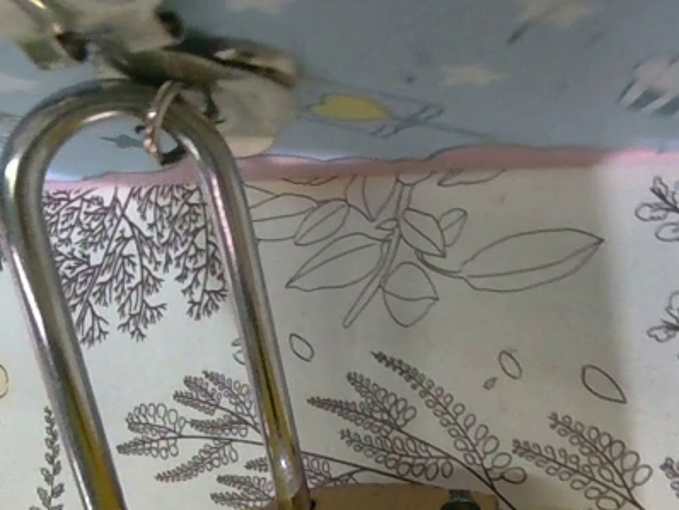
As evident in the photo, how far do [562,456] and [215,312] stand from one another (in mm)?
63

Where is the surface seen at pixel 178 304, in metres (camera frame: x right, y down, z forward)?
(-0.029, 0.009, 0.122)

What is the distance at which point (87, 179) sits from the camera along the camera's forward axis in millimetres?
134

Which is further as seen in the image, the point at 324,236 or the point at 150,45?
the point at 324,236

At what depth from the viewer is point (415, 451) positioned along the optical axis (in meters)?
0.10

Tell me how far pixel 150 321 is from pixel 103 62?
6.1cm

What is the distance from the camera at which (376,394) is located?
10.4 centimetres

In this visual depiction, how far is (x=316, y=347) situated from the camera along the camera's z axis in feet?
0.36

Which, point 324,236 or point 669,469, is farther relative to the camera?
point 324,236

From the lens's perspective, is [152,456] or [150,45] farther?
[152,456]

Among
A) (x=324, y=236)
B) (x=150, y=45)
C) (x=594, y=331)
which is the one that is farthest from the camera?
(x=324, y=236)

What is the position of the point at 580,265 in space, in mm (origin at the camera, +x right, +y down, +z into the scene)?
(34, 1, 93)

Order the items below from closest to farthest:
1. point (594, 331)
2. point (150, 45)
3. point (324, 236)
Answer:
point (150, 45) → point (594, 331) → point (324, 236)

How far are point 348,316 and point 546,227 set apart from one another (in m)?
0.03

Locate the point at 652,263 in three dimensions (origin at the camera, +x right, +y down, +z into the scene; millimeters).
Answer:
(43, 1, 89)

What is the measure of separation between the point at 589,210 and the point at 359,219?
36mm

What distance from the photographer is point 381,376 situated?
0.10 metres

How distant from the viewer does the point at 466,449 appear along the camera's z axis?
0.10 m

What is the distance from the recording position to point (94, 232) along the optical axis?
5.24 inches

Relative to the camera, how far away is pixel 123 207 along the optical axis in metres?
0.13

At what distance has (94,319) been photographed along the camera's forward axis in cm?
13.0

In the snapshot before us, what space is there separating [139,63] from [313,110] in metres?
0.02

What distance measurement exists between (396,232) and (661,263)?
0.04 meters
